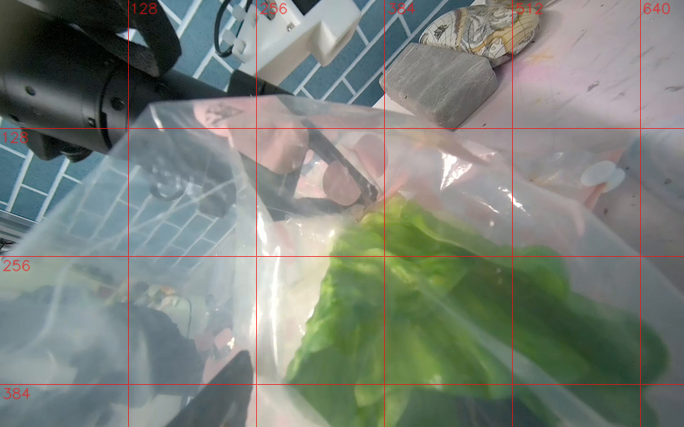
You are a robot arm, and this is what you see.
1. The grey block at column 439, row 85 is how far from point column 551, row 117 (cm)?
Just about 10.7 cm.
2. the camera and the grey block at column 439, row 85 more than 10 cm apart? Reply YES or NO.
YES
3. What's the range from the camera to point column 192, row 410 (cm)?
Somewhere near 6.7 cm.
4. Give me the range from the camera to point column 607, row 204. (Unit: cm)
Close to 14.6 cm.
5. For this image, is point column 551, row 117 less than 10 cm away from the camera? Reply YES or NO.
NO
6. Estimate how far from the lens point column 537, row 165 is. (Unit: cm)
Around 18.4 cm.
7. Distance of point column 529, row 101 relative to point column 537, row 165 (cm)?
About 6.8 cm apart.
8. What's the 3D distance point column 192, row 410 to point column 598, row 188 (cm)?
Looks like 23.2 cm.
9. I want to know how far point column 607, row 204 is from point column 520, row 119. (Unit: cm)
~10.0 cm
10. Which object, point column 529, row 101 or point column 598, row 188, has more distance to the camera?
Point column 529, row 101, by depth.
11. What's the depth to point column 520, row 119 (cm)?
Looks like 21.2 cm.
